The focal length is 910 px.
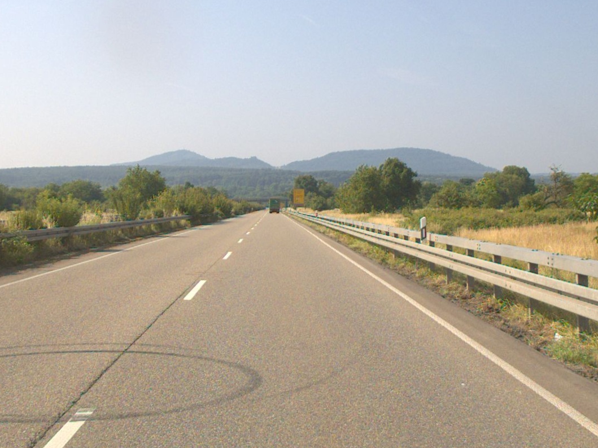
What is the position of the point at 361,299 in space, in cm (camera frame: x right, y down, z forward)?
(104, 120, 1522)

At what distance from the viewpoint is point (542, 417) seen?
678cm

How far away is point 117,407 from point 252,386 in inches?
52.2

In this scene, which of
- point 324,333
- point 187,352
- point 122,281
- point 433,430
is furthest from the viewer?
point 122,281

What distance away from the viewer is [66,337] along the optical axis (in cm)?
1069

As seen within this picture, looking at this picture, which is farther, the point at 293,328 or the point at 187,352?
the point at 293,328

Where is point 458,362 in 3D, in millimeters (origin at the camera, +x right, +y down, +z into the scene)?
(1579, 1307, 9082)

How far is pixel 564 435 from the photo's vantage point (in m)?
6.31

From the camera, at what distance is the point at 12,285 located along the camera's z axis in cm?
1753

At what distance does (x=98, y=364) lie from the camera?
8.81m

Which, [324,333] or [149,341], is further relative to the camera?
[324,333]

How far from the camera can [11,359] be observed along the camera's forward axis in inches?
358

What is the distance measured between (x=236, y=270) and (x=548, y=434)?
15808mm

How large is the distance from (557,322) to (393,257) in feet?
49.7

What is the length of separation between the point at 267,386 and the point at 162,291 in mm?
8705

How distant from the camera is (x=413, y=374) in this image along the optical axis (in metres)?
8.49

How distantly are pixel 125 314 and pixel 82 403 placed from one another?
5745mm

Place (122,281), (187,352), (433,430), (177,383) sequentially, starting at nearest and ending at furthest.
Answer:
1. (433,430)
2. (177,383)
3. (187,352)
4. (122,281)

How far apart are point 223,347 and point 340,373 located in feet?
5.90

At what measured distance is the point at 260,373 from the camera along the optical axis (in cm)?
837

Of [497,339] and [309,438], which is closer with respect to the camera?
[309,438]

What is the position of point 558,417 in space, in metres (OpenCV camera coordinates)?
(1.92, 1.37, 6.81)

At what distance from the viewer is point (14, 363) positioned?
8.89m
